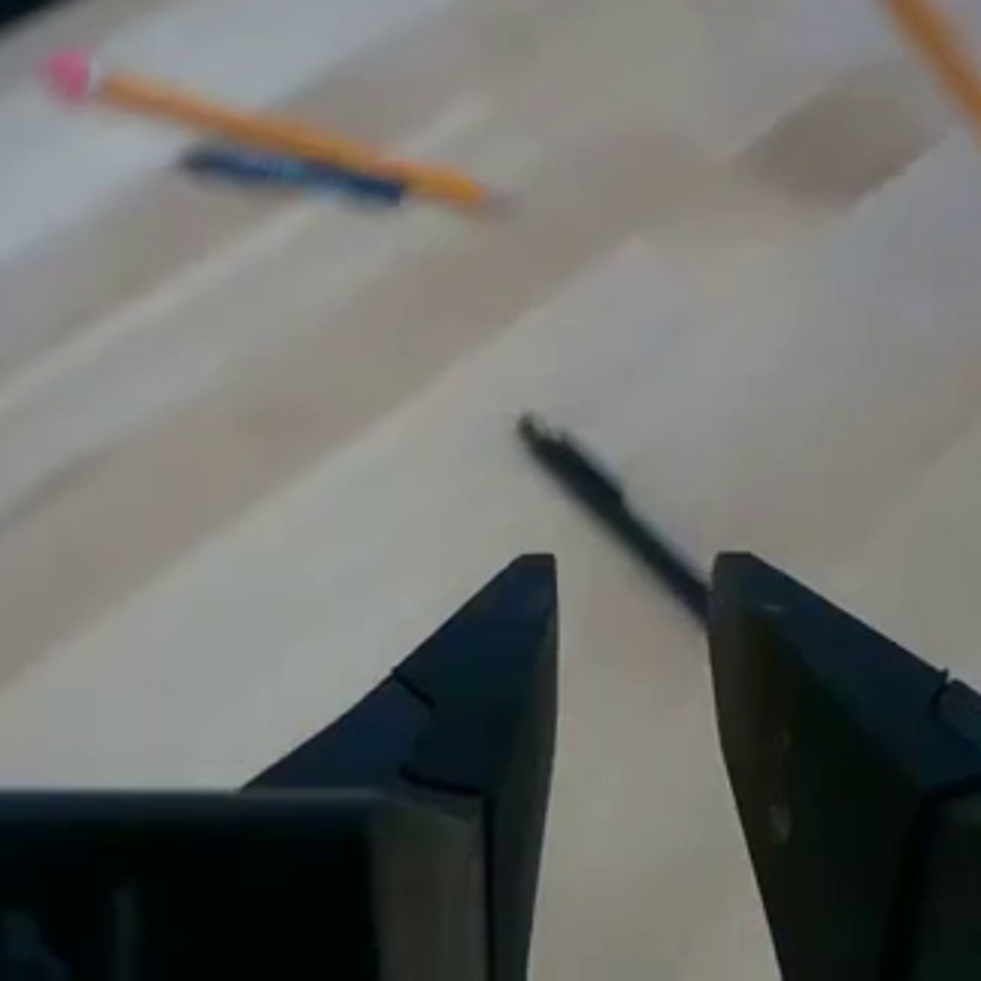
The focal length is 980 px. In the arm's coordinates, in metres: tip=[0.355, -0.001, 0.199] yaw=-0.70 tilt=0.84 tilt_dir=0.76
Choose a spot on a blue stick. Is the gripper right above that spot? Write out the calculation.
Blue stick: pixel (295, 180)
Spot straight below the gripper: (499, 827)
Error right in the image ≈ -0.086 m
Error up in the image ≈ 0.235 m
Image right, in the arm's axes = (cos(yaw), sin(yaw)) = (cos(-0.70), sin(-0.70)) = (0.765, -0.644)
Image up, in the arm's axes = (-sin(yaw), cos(yaw)) = (0.644, 0.765)
Move = error right * image right + error up * image up = -0.086 * (0.765, -0.644) + 0.235 * (0.644, 0.765) = (0.086, 0.235) m
Target = tip + move = (0.355, -0.001) + (0.086, 0.235) = (0.441, 0.234) m
Distance to move = sqrt(0.086^2 + 0.235^2) = 0.250 m
Lined up (within 0.02 m)? 0.250 >= 0.02, so no
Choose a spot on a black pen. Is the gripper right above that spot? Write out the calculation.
Black pen: pixel (610, 510)
Spot straight below the gripper: (499, 827)
Error right in the image ≈ 0.035 m
Error up in the image ≈ 0.100 m
Image right, in the arm's axes = (cos(yaw), sin(yaw)) = (cos(-0.70), sin(-0.70)) = (0.765, -0.644)
Image up, in the arm's axes = (-sin(yaw), cos(yaw)) = (0.644, 0.765)
Move = error right * image right + error up * image up = 0.035 * (0.765, -0.644) + 0.100 * (0.644, 0.765) = (0.091, 0.054) m
Target = tip + move = (0.355, -0.001) + (0.091, 0.054) = (0.446, 0.053) m
Distance to move = sqrt(0.091^2 + 0.054^2) = 0.106 m
Lined up (within 0.02 m)? 0.106 >= 0.02, so no
